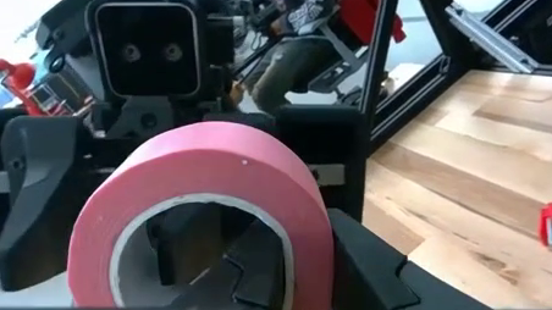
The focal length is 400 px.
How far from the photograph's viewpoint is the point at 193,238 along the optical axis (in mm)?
111

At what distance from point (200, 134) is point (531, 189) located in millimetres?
446

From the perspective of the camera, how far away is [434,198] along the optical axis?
0.50 meters

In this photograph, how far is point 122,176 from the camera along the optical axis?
0.08m

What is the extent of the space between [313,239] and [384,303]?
2.6 cm

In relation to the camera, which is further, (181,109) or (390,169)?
(390,169)

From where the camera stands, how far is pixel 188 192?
3.15 inches

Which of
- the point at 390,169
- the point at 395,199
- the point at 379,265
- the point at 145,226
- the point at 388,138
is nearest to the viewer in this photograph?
the point at 379,265

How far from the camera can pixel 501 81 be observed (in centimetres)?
61.8

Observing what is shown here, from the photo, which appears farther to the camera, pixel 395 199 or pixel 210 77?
pixel 395 199

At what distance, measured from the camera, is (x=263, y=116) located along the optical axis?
6.57 inches

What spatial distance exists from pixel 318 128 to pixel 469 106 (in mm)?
515

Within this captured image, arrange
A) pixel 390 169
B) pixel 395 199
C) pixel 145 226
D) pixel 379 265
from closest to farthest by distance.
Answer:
pixel 379 265 → pixel 145 226 → pixel 395 199 → pixel 390 169

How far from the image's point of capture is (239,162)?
0.257 ft

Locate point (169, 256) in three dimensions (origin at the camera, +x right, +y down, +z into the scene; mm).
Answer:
(-27, 26, 100)

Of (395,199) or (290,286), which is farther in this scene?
(395,199)

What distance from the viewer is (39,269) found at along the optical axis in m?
0.11

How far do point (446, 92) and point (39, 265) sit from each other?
2.271 ft

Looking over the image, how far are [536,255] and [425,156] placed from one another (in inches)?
9.18

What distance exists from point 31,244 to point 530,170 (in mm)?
489

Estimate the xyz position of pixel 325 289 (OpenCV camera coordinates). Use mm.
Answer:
(11, 30, 87)

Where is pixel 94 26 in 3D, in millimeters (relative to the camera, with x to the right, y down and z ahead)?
(-82, -58, 178)

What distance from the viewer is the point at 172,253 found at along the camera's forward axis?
10.1cm
